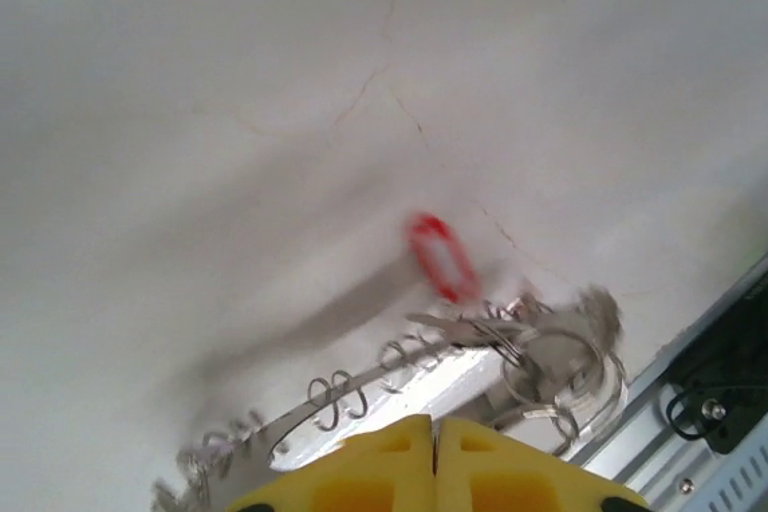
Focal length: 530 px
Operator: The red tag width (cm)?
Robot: 2.4
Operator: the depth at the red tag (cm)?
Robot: 27.8
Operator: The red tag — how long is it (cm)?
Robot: 5.2
